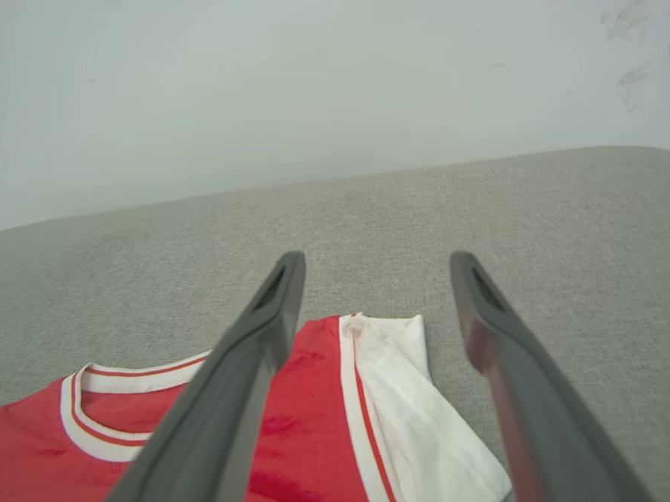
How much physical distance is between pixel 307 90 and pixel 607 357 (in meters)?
0.544

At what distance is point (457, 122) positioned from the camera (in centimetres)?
58.6

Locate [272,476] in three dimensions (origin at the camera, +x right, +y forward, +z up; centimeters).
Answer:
(-3.4, 20.8, -12.5)

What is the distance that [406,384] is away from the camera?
8.38 inches

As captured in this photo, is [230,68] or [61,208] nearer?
[230,68]

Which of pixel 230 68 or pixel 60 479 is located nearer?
pixel 60 479

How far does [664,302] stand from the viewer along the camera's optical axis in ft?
0.757

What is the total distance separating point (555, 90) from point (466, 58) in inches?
5.94

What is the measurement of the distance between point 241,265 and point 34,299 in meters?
0.236

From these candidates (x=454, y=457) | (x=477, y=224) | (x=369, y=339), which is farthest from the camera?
(x=477, y=224)

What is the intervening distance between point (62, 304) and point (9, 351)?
0.058m

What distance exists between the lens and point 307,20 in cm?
52.7

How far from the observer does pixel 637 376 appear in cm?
20.1

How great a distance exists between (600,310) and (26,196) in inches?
40.69

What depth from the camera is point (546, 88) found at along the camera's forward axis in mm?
531

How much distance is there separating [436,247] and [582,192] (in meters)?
0.169

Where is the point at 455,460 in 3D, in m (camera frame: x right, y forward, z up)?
(0.063, 0.187, -0.110)

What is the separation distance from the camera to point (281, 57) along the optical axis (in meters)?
0.563

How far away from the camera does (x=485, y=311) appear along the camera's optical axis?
8.1 cm

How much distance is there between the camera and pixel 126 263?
419 mm

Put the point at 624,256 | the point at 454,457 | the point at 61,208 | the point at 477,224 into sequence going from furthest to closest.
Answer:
the point at 61,208 > the point at 477,224 > the point at 624,256 > the point at 454,457

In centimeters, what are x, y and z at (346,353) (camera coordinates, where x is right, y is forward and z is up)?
(0.7, 24.4, -6.8)

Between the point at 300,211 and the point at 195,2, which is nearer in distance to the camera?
the point at 300,211
